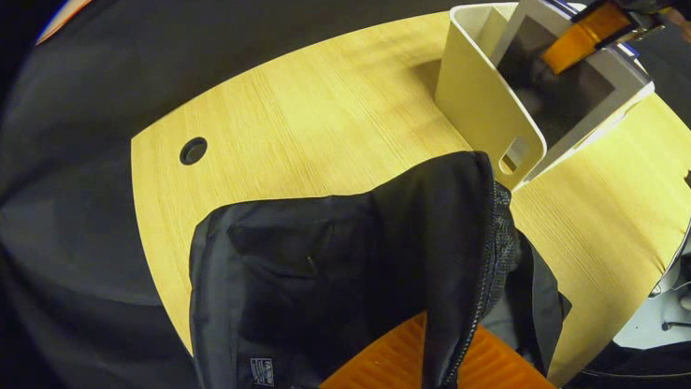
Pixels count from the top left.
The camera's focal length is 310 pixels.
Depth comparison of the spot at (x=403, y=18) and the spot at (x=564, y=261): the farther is the spot at (x=403, y=18).
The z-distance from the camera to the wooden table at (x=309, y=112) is 472 mm.
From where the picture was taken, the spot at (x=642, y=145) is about 387 mm away.
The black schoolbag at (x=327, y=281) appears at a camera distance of 342 mm.
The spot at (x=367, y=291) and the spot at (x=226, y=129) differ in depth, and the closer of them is the spot at (x=367, y=291).
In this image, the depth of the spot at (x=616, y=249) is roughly 320 mm.
